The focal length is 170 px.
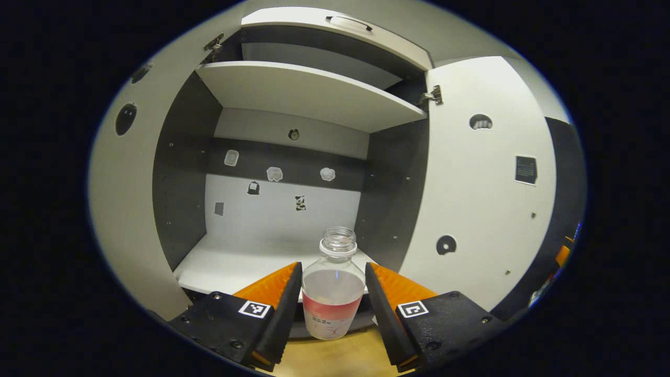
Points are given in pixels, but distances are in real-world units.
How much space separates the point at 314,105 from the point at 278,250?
1.459 ft

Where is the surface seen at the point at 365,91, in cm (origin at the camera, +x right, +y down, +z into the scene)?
(6.0, -22.1, 26.9)

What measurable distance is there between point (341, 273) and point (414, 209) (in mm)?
267

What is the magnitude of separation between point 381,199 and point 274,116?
403 mm

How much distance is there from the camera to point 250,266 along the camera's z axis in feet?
1.025

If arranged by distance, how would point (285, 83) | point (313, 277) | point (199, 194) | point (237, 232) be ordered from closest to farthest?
point (313, 277) < point (285, 83) < point (199, 194) < point (237, 232)

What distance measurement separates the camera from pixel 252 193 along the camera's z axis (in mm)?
422

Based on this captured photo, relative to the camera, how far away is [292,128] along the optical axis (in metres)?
0.438

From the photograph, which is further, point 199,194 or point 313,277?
point 199,194

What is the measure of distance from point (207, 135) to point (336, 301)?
1.546 feet

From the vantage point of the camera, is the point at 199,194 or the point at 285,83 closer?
the point at 285,83

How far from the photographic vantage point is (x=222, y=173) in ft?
1.265

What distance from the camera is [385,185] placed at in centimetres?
42.8

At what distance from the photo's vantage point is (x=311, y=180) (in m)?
0.474

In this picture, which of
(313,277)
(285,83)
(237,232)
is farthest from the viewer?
(237,232)

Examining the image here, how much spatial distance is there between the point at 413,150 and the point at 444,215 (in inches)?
7.38

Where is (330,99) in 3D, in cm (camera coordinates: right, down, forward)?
(-1.0, -23.6, 32.8)

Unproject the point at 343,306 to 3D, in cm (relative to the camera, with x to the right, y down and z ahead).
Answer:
(0.8, 10.6, 10.5)

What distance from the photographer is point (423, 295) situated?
7.5 centimetres

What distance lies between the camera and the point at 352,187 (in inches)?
20.39

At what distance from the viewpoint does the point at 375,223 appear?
1.449 feet

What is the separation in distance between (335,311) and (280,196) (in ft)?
1.273
